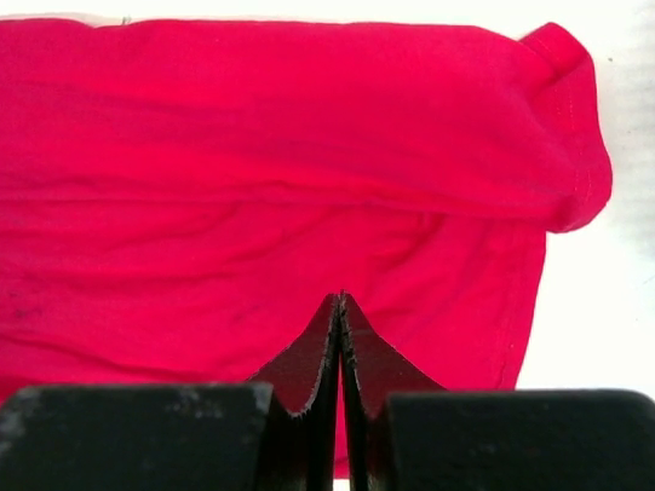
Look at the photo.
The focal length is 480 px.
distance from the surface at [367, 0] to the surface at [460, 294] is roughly 7.2 inches
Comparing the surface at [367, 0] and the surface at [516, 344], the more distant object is the surface at [516, 344].
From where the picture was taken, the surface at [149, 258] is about 12.7 inches away.
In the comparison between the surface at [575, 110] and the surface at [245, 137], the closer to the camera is the surface at [575, 110].
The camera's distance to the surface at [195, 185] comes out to 11.8 inches.
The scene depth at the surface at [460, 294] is 11.8 inches.
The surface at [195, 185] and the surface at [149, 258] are 2.5 inches apart.
